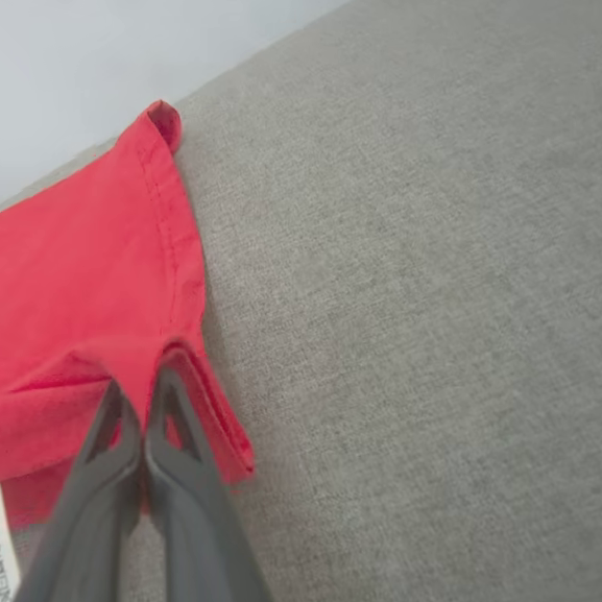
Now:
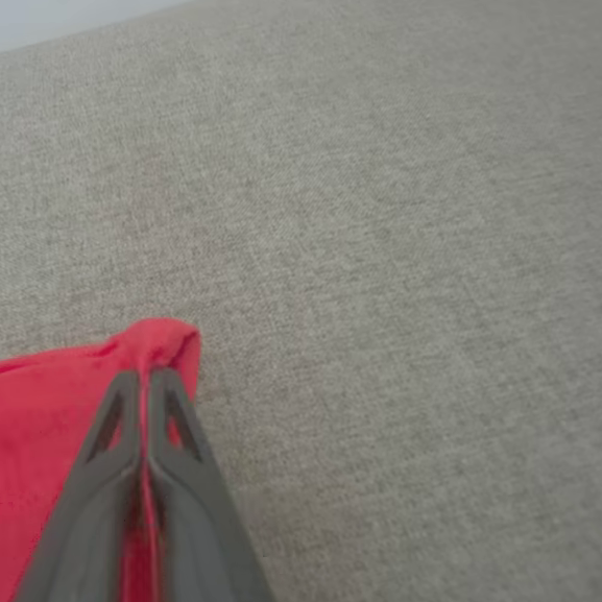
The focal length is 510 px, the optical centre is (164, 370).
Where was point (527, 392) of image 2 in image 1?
[383, 183]
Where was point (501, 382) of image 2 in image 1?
[370, 182]
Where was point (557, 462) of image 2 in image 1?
[393, 205]
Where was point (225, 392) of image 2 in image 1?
[231, 224]
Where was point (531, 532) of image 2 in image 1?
[374, 234]
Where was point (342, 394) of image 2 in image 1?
[288, 209]
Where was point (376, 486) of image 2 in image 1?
[299, 237]
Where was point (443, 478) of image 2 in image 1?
[333, 226]
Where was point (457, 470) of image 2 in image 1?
[340, 221]
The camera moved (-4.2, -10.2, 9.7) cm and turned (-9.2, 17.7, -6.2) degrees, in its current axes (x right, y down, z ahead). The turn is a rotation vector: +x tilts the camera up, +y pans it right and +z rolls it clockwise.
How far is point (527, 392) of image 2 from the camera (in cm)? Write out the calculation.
Match in image 1: (383, 183)
Lens distortion: small
Without the rotation = (383, 183) rotated by (9.2, -17.7, 6.2) degrees = (244, 121)
Shift in x = 244 − 527 = -283 px
Pixels from centre = 244 − 164 = 80 px
Depth = (focal length × move right − pixels from centre × move ahead) / shift = (510 × (-4.2) − 80 × 9.7) / (-283) = (-2142 − 776) / (-283) = -2918 / (-283) = 10.3 cm
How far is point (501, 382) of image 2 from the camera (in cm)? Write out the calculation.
Match in image 1: (370, 182)
Lens distortion: small
Without the rotation = (370, 182) rotated by (9.2, -17.7, 6.2) degrees = (233, 117)
Shift in x = 233 − 501 = -268 px
Pixels from centre = 233 − 164 = 69 px
Depth = (focal length × move right − pixels from centre × move ahead) / shift = (510 × (-4.2) − 69 × 9.7) / (-268) = (-2142 − 669.3) / (-268) = -2811.3 / (-268) = 10.5 cm
